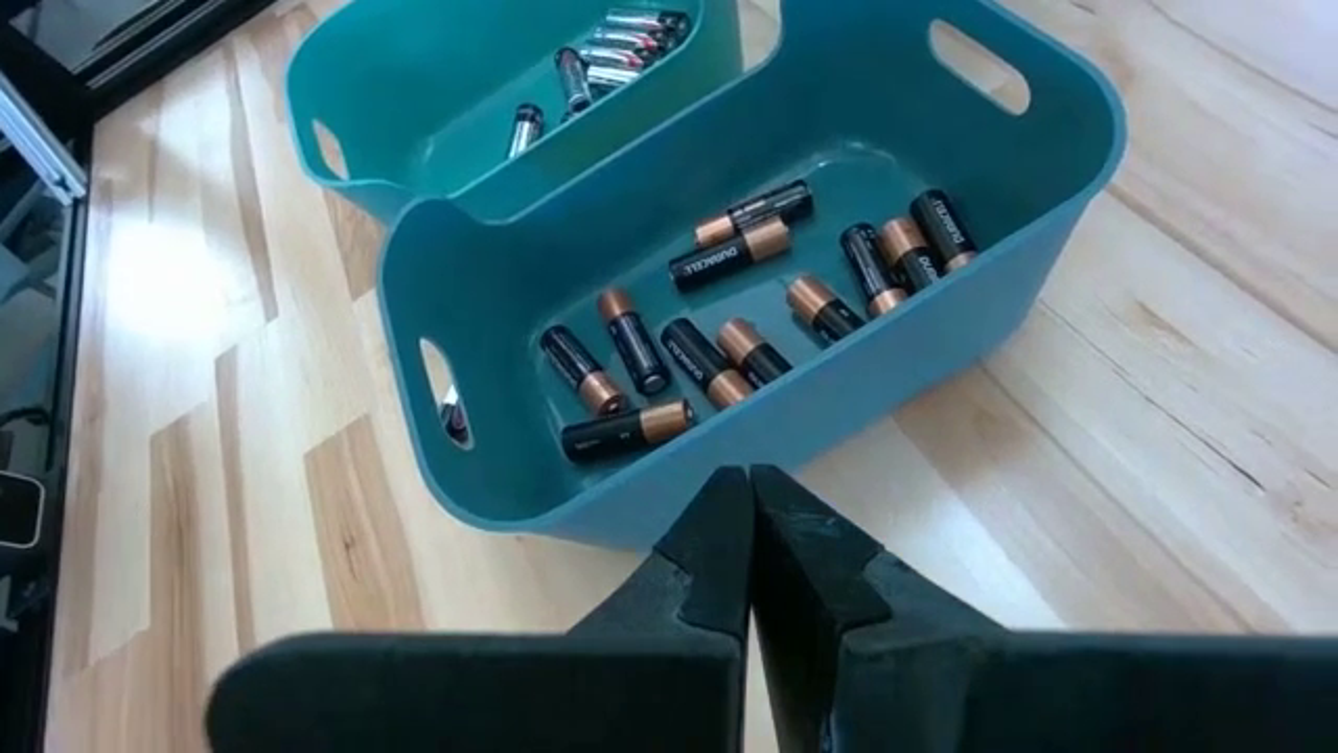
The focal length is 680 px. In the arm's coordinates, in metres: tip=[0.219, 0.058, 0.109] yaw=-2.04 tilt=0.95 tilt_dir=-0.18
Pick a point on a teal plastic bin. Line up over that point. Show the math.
Teal plastic bin: pixel (851, 116)
Going straight down, the gripper lands at: (851, 630)
Error right in the image ≈ 0.028 m
Error up in the image ≈ 0.192 m
Image right, in the arm's axes = (cos(yaw), sin(yaw)) = (cos(-2.04), sin(-2.04)) = (-0.452, -0.892)
Image up, in the arm's axes = (-sin(yaw), cos(yaw)) = (0.892, -0.452)
Move = error right × image right + error up × image up = 0.028 × (-0.452, -0.892) + 0.192 × (0.892, -0.452) = (0.159, -0.112) m
Goal = tip + move = (0.219, 0.058) + (0.159, -0.112) = (0.378, -0.054) m
Length of the move = √(0.159² + (-0.112)²) = 0.194 m
Lined up to begin with (within 0.02 m)? 0.194 ≥ 0.02, so no
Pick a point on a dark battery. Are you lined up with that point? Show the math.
Dark battery: pixel (634, 344)
Going straight down, the gripper lands at: (851, 630)
Error right in the image ≈ -0.066 m
Error up in the image ≈ 0.106 m
Image right, in the arm's axes = (cos(yaw), sin(yaw)) = (cos(-2.04), sin(-2.04)) = (-0.452, -0.892)
Image up, in the arm's axes = (-sin(yaw), cos(yaw)) = (0.892, -0.452)
Move = error right × image right + error up × image up = -0.066 × (-0.452, -0.892) + 0.106 × (0.892, -0.452) = (0.124, 0.011) m
Goal = tip + move = (0.219, 0.058) + (0.124, 0.011) = (0.343, 0.069) m
Length of the move = √(0.124² + 0.011²) = 0.124 m
Lined up (within 0.02 m)? 0.124 ≥ 0.02, so no
